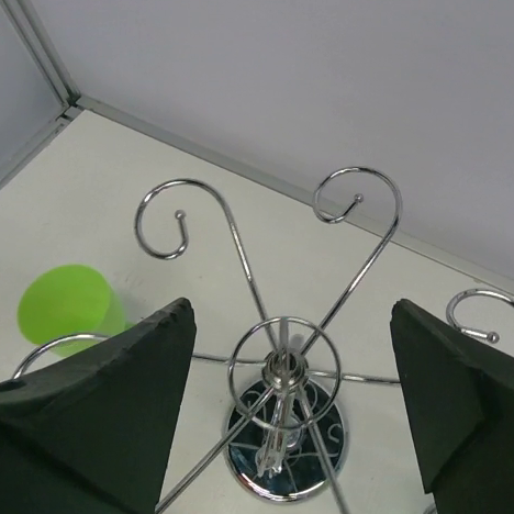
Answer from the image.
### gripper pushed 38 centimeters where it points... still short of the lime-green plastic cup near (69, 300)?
No.

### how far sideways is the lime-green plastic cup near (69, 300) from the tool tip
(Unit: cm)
Just about 23.1 centimeters to the left.

